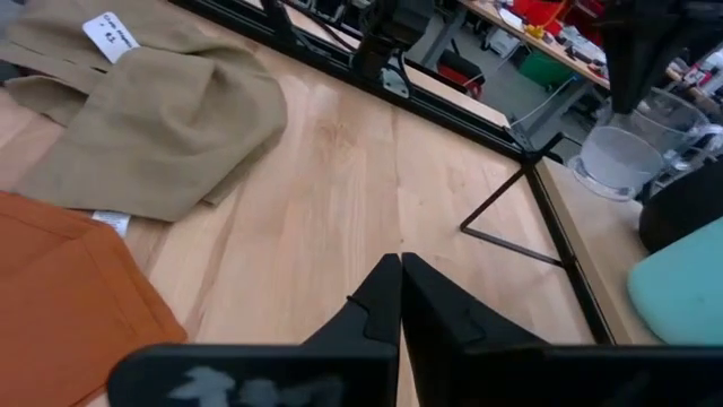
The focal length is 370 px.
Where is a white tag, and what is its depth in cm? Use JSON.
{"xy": [104, 28], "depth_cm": 38.6}
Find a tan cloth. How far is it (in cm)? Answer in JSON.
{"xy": [179, 119], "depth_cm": 36.0}
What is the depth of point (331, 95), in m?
0.569
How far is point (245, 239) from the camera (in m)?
0.341
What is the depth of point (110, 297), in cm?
25.1
